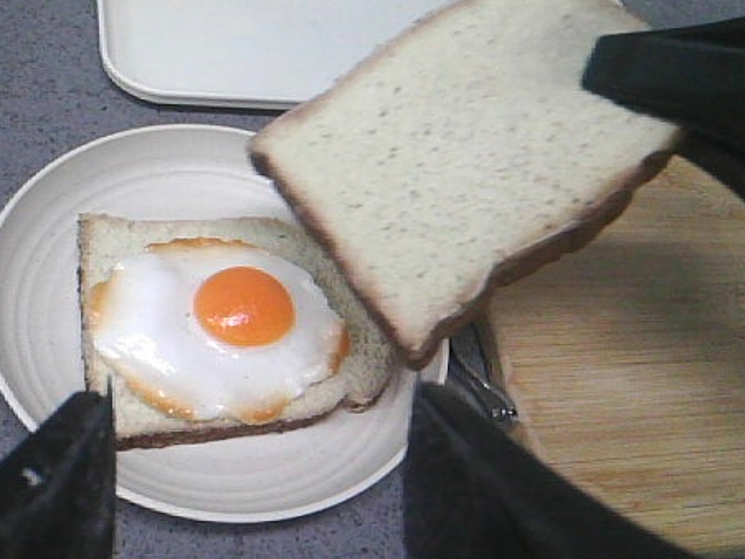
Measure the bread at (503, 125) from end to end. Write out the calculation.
True size ≈ 14.2 cm
Edges: (332, 255), (640, 23)
Size in pixels = √((640 - 332)² + (255 - 23)²) = 386 px
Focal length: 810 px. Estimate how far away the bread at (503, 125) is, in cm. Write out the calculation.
Distance from the camera = focal length × true size / size in pixels = 810 × 14.2 / 386 = 29.8 cm
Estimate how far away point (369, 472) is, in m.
0.31
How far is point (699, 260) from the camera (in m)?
0.43
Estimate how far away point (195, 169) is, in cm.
40.3
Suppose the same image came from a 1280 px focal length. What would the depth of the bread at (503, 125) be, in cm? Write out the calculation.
Distance from the camera = focal length × true size / size in pixels = 1280 × 14.2 / 386 = 47.1 cm
